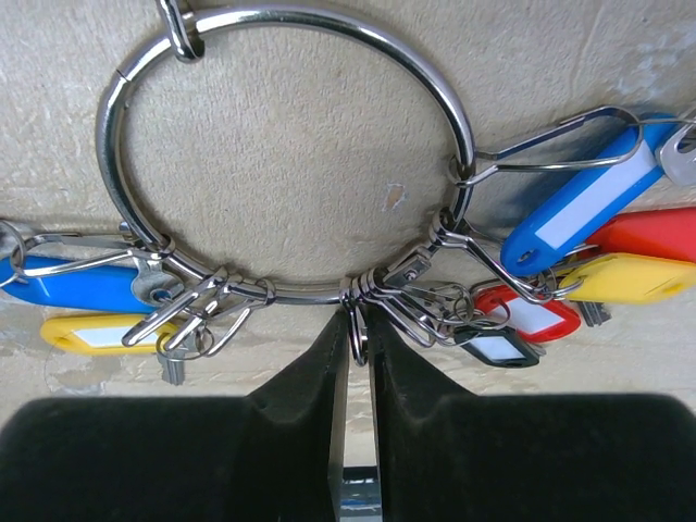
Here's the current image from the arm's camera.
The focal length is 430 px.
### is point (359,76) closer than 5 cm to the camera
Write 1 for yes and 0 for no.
0

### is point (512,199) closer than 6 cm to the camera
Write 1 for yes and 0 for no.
0

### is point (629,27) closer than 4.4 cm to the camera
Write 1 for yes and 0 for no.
0

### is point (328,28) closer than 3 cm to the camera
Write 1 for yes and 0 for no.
0

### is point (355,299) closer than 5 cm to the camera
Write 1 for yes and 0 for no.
0

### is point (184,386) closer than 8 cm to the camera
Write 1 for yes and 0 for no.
0

